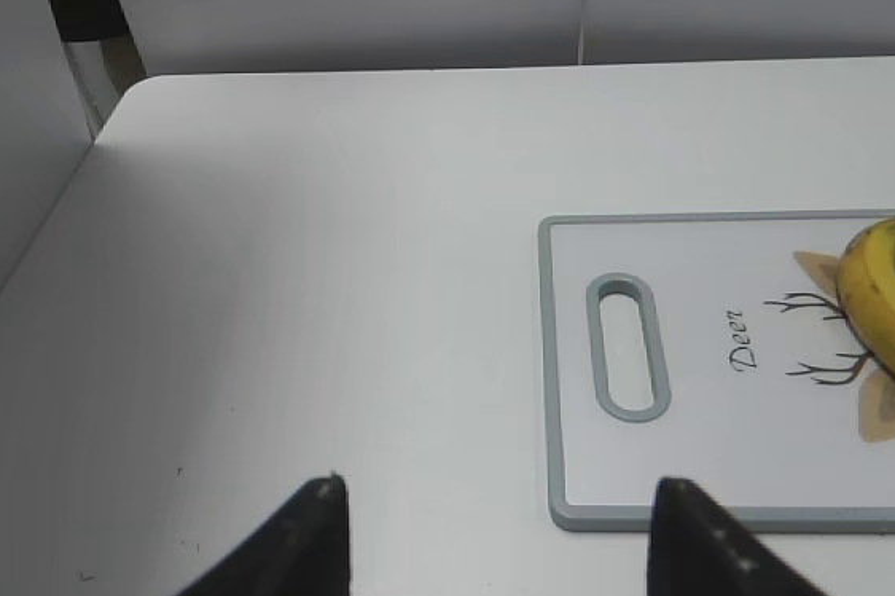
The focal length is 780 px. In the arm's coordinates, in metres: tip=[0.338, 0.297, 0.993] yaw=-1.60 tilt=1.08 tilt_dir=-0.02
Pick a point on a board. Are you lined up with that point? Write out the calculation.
Board: at (774, 408)
Going straight down, the gripper lands: below the image
Gap right in the image ≈ 0.149 m
Gap up in the image ≈ 0.188 m
Image right, in the arm's axes = (cos(yaw), sin(yaw)) = (cos(-1.60), sin(-1.60)) = (-0.029, -1.000)
Image up, in the arm's axes = (-sin(yaw), cos(yaw)) = (1.000, -0.029)
Move = gap right × image right + gap up × image up = 0.149 × (-0.029, -1.000) + 0.188 × (1.000, -0.029) = (0.184, -0.154) m
New position = tip + move = (0.338, 0.297) + (0.184, -0.154) = (0.522, 0.143) m
Distance to move = √(0.184² + (-0.154)²) = 0.240 m
Lined up (within 0.02 m)? 0.240 ≥ 0.02, so no
